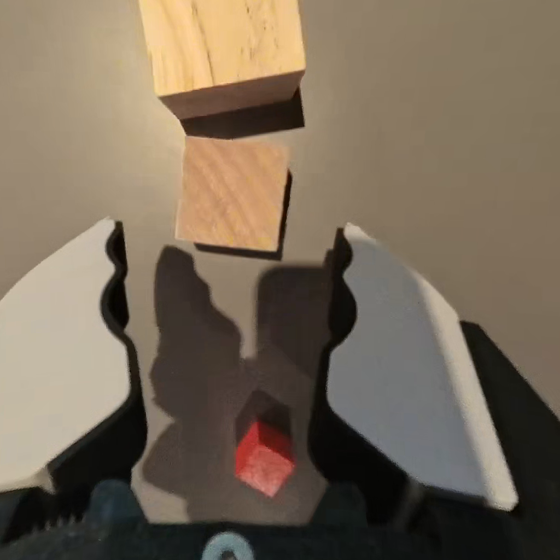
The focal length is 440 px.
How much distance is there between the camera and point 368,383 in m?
0.08

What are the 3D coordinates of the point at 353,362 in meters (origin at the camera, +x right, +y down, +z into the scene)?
(0.013, 0.015, 0.083)

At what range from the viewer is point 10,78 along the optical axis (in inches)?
7.04

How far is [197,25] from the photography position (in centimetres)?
13.7

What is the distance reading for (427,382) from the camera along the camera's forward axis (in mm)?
81

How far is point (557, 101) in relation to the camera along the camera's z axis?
0.660 feet

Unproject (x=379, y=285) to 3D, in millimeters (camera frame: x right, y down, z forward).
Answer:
(22, 1, 103)

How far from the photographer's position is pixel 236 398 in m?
0.22

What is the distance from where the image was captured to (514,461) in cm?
7.0

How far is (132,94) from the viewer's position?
0.607 ft

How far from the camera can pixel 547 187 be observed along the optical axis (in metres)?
0.21
